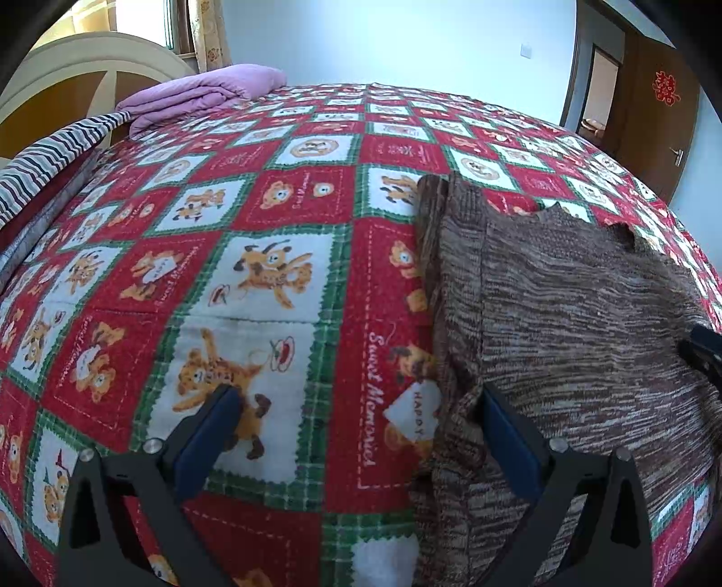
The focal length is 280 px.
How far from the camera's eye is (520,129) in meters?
0.481

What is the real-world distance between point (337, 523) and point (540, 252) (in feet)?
0.671

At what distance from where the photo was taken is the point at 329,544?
6.9 centimetres

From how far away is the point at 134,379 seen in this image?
105 mm

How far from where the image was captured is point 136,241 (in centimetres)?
18.2

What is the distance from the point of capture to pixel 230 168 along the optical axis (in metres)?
0.255

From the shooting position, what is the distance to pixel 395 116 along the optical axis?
40.8 centimetres

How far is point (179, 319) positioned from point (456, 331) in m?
0.143

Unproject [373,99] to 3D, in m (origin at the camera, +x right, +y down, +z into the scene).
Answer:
(0.052, -0.507, 0.531)

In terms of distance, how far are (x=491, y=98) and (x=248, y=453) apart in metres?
2.176

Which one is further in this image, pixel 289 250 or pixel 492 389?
pixel 289 250

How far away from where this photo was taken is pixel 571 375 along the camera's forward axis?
0.349ft

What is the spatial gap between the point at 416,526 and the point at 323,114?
54.6 cm

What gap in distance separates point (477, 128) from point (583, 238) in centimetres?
35.4

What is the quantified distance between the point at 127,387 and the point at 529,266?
9.64 inches

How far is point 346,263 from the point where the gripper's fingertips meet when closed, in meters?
0.066

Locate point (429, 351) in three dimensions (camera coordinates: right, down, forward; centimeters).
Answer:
(3.5, 2.0, 12.0)

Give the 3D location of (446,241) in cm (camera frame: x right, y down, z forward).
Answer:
(5.7, -4.0, 15.8)

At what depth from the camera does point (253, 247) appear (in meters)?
0.170

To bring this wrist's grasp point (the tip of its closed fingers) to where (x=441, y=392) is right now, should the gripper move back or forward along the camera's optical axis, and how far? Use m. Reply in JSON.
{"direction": "back", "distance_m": 0.024}

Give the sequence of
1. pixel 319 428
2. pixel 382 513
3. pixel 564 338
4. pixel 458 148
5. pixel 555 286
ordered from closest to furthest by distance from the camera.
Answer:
pixel 382 513, pixel 319 428, pixel 564 338, pixel 555 286, pixel 458 148

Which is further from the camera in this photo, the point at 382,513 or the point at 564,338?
the point at 564,338

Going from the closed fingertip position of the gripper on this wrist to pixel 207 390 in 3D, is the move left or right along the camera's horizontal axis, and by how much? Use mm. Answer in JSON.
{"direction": "left", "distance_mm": 63}

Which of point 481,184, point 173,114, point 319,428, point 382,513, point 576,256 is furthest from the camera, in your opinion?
point 173,114

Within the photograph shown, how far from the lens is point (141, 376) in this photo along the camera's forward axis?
106mm

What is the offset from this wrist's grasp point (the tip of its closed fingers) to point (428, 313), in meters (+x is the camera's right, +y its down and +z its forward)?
(0.038, -0.032, 0.004)

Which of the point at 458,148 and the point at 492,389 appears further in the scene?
the point at 458,148
